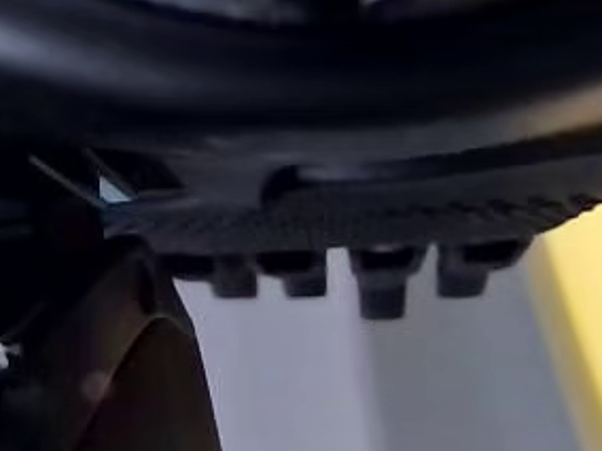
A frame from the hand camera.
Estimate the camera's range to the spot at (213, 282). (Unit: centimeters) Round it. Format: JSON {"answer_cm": 10}
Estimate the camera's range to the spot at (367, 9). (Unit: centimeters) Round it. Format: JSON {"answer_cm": 5}
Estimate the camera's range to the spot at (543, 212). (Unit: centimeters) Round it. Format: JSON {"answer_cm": 8}
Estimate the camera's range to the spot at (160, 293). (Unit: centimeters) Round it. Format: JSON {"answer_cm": 7}
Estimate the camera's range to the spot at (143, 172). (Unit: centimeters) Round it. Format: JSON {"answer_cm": 7}
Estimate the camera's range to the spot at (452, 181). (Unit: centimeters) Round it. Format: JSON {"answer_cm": 7}
